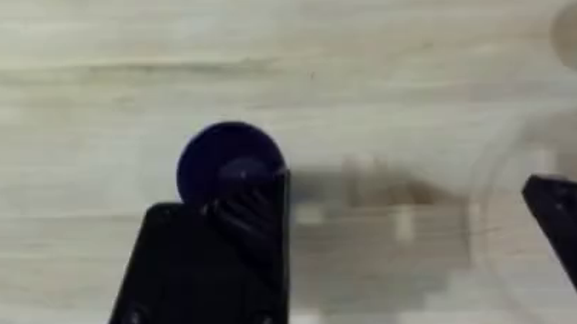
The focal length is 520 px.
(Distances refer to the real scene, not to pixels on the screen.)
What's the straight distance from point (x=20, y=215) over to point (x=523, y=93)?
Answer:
about 18.1 inches
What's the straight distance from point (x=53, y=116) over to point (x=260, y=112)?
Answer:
about 7.4 inches
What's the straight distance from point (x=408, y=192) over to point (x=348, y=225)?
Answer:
about 2.4 inches
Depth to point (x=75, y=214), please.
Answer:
about 18.2 inches
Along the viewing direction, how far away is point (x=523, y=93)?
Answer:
about 18.4 inches
